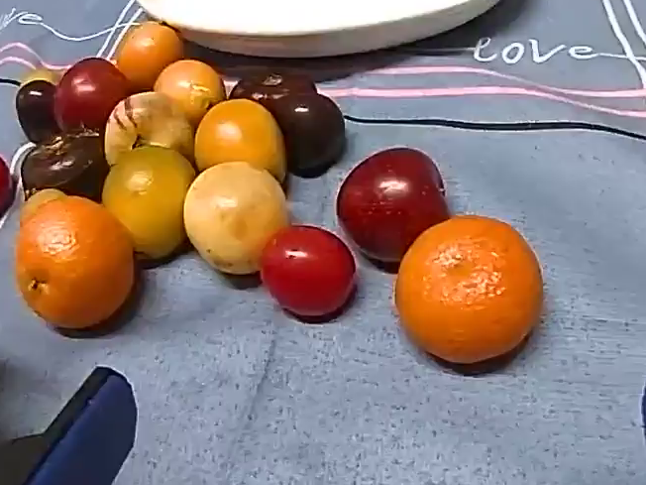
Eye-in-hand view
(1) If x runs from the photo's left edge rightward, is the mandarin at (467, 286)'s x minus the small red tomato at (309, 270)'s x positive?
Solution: yes
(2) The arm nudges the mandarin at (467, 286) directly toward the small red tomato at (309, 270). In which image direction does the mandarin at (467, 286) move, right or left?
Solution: left
